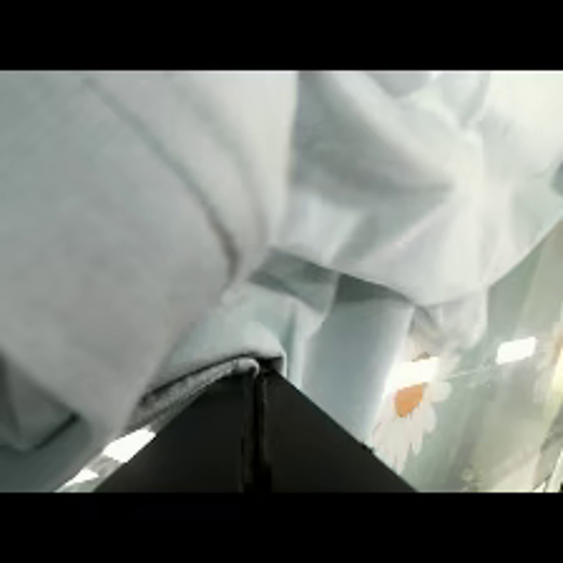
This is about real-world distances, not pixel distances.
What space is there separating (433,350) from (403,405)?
3.6 centimetres

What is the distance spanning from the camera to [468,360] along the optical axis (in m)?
0.388

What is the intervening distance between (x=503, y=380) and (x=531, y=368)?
0.065m

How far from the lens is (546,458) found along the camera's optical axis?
0.665m

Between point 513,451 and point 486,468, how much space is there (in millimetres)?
68

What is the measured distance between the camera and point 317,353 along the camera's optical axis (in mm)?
246

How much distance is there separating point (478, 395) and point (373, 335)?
0.217 m

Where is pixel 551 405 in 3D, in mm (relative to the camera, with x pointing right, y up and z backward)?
(292, -116, -608)

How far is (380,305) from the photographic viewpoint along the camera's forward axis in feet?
0.807

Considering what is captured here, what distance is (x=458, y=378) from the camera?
1.262 ft

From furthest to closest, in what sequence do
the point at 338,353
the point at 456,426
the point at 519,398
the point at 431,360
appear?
the point at 519,398
the point at 456,426
the point at 431,360
the point at 338,353

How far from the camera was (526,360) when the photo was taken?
0.493 meters

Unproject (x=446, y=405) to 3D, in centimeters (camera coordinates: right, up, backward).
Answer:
(11.6, -7.3, -38.2)

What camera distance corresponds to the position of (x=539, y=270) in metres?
0.440

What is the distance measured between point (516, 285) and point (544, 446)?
0.308 metres

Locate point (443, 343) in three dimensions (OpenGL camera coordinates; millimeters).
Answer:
(104, -30, -346)

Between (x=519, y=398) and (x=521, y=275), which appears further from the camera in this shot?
(x=519, y=398)

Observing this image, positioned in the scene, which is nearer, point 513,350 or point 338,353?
point 338,353

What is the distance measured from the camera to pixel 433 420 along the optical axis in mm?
374

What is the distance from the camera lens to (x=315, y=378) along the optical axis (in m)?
0.249

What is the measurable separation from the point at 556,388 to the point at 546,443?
2.99 inches

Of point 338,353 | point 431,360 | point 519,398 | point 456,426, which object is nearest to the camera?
point 338,353

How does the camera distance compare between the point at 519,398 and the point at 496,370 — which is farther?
the point at 519,398
